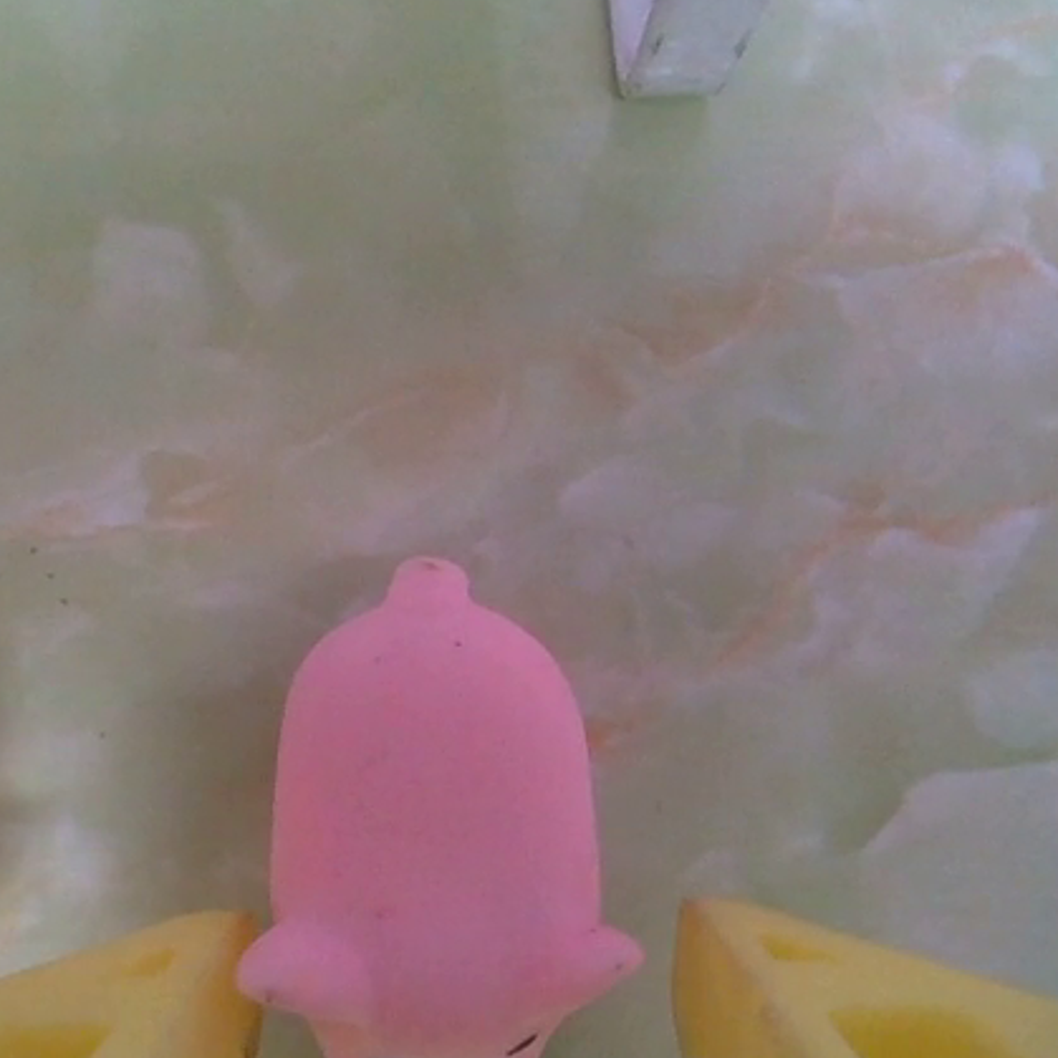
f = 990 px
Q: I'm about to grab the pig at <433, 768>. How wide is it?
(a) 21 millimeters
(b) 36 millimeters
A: b
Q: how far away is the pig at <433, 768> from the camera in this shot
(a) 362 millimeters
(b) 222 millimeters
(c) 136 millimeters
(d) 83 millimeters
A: d
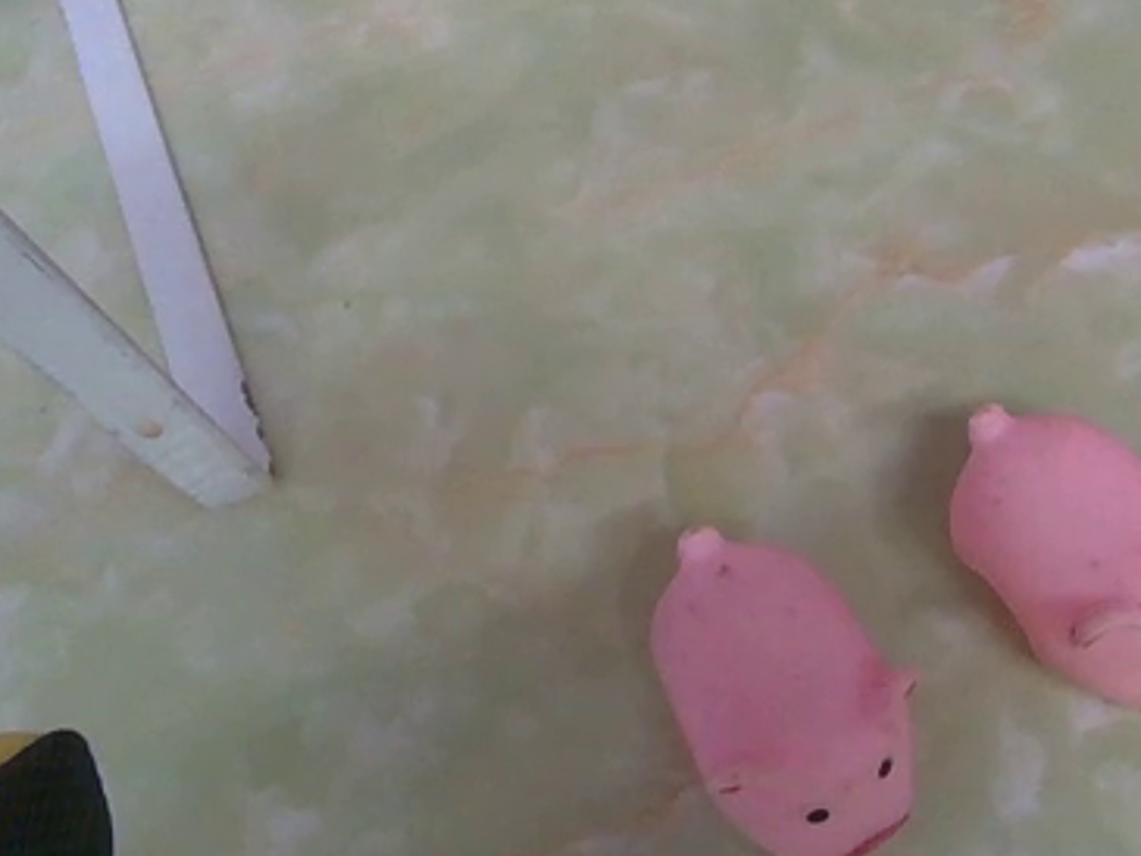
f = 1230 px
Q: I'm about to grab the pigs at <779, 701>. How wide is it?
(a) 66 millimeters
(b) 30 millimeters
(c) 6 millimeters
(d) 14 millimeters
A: b
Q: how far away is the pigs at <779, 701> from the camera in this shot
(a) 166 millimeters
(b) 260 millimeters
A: a
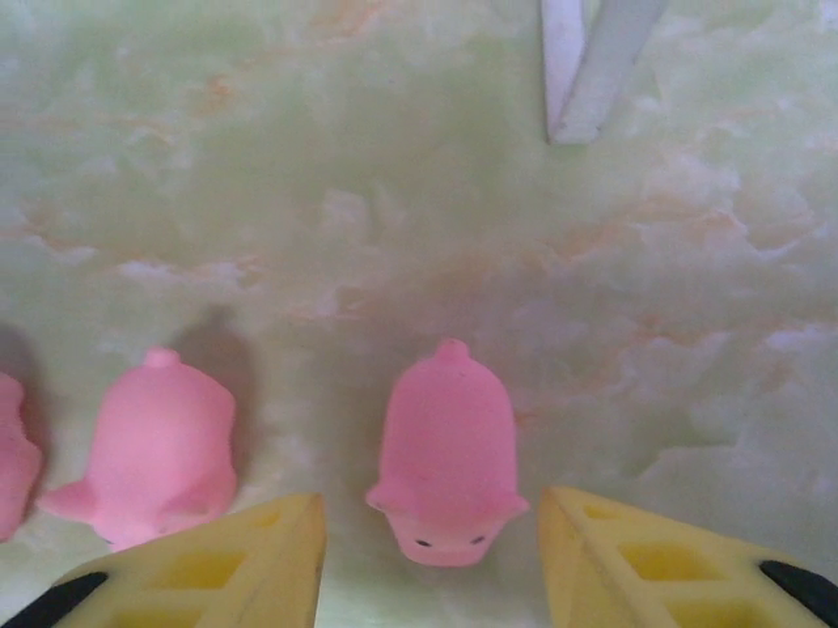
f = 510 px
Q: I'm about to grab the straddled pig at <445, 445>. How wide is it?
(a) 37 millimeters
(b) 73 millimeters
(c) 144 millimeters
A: a
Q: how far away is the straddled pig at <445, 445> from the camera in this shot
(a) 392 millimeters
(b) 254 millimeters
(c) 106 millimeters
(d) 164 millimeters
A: c
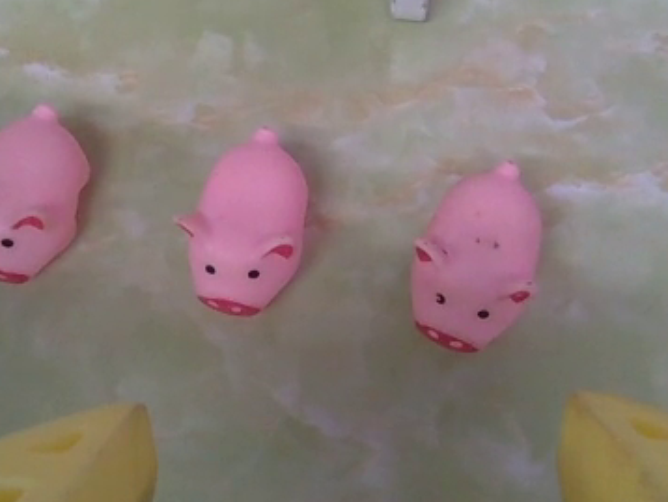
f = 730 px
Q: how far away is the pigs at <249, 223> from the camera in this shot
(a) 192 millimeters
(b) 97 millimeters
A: a
